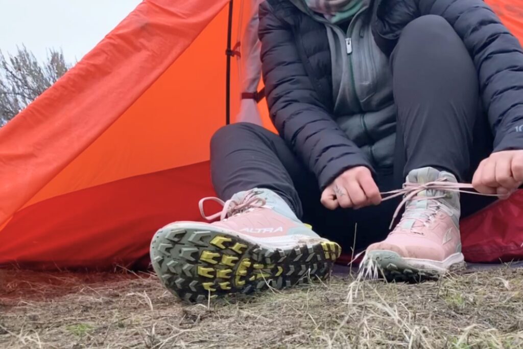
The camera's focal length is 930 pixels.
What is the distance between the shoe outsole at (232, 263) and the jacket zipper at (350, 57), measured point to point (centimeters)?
55.5 cm.

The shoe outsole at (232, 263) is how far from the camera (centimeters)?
127.3 cm.

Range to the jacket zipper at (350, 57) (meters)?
1.671 m.

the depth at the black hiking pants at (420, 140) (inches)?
56.6 in.

